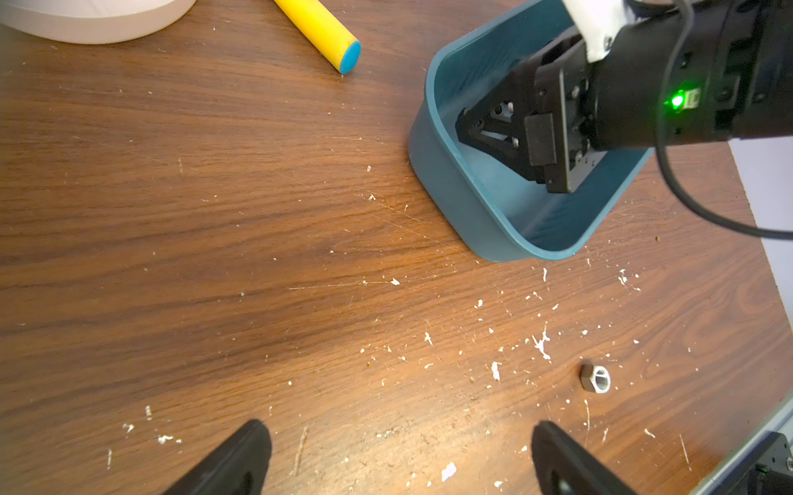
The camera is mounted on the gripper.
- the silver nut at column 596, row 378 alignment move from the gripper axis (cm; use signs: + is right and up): 20, -13
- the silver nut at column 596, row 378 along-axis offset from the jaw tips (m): 0.14
